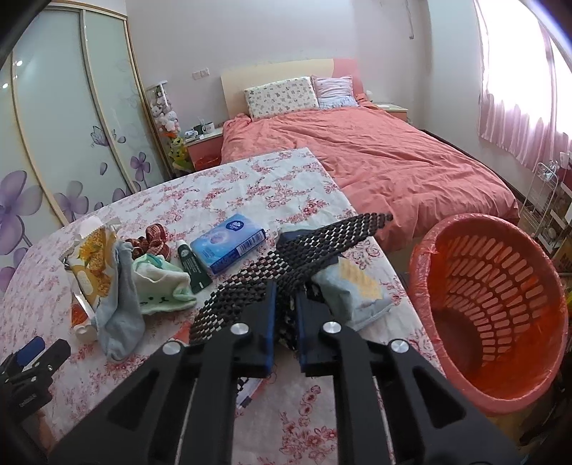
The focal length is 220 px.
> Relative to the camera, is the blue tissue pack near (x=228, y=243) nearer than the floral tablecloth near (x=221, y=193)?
Yep
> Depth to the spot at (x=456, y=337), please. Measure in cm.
31.1 centimeters from the camera.
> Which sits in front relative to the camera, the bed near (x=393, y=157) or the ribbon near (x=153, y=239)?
It looks like the ribbon is nearer.
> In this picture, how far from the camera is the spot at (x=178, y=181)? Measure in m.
0.438 meters.
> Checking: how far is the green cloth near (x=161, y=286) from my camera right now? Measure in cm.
Roughly 17.1 centimeters from the viewpoint.
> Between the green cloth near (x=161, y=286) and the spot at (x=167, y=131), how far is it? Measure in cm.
About 232.4 centimeters, straight-line.
